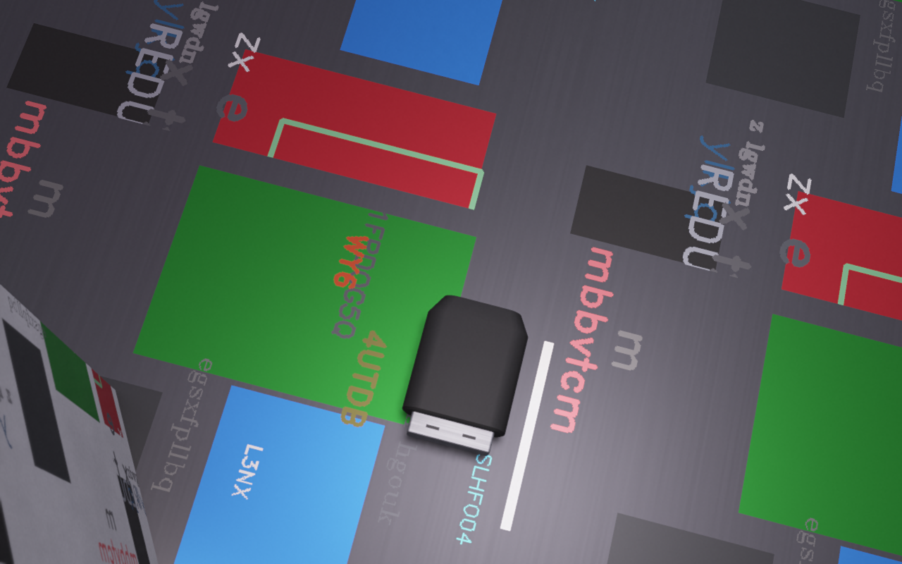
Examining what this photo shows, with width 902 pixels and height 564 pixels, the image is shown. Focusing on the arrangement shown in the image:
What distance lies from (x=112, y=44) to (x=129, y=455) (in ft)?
0.451

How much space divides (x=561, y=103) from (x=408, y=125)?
0.052 meters

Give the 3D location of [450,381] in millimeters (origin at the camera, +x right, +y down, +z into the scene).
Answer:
(0, 29, 330)

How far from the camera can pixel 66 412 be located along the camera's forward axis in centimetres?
26.2

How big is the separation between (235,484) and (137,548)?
0.131ft

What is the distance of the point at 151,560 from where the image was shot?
1.027ft

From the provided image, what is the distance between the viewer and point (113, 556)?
26.6 centimetres

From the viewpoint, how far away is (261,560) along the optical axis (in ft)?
1.065

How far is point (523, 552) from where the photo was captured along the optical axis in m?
0.330

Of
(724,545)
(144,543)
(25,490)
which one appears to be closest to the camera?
(25,490)

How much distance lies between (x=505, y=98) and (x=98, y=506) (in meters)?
0.187

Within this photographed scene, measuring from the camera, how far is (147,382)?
338mm

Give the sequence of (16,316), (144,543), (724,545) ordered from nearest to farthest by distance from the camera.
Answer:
1. (16,316)
2. (144,543)
3. (724,545)

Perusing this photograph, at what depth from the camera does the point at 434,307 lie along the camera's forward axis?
340 mm

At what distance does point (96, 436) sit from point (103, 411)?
0.021 m

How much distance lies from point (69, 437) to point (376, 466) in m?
0.103

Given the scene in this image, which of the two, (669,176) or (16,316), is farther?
(669,176)

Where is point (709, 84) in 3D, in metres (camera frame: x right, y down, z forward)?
(0.087, -0.067, 0.380)

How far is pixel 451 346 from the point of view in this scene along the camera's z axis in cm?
33.3

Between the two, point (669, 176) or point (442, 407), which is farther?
point (669, 176)

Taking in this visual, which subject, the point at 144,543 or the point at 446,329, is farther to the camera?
the point at 446,329

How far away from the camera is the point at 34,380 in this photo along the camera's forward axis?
0.241 meters

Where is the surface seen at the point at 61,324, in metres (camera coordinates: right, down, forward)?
(-0.119, 0.013, 0.342)
